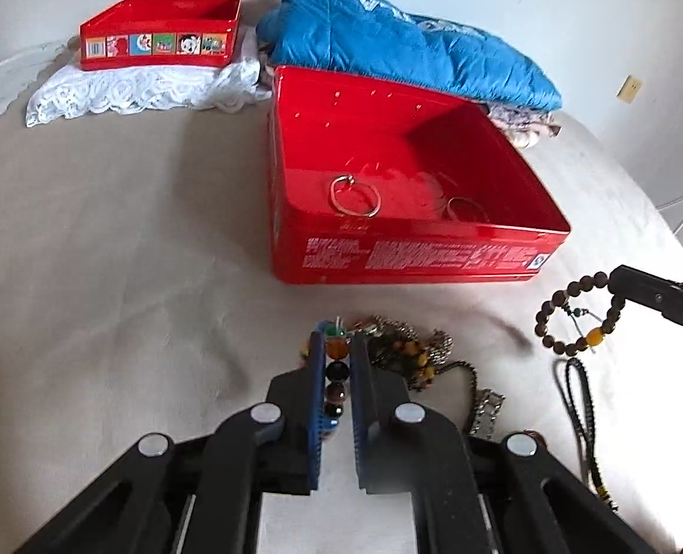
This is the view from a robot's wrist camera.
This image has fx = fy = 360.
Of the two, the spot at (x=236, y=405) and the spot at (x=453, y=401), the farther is the spot at (x=453, y=401).
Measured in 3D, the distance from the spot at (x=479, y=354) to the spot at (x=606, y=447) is 0.15 m.
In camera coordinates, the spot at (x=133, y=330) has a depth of 0.20 m.
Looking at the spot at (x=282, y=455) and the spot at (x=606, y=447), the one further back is the spot at (x=606, y=447).
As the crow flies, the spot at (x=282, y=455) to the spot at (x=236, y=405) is 0.13 m.
